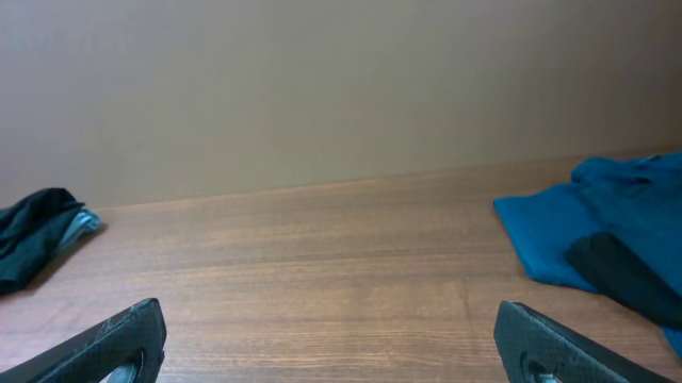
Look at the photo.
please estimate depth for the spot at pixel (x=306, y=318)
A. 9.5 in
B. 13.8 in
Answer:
B.
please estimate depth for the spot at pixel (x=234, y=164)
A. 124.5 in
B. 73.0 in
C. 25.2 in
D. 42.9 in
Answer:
C.
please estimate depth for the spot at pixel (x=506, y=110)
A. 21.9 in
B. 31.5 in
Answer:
A.
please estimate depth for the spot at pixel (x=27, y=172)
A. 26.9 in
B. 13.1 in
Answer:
A.
